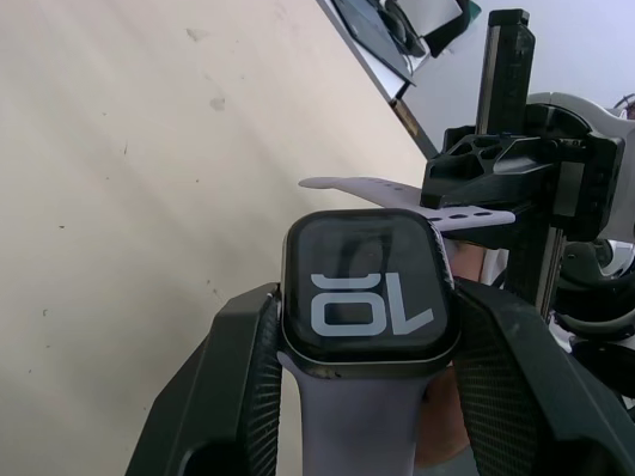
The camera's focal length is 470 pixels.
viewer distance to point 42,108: 17.3 cm.
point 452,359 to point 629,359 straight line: 26.2 cm.
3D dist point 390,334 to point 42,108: 15.9 cm.
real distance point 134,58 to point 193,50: 5.5 cm.
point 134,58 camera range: 23.2 cm.
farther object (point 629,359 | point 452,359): Point 629,359.
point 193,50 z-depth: 28.0 cm.
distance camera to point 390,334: 8.5 cm.
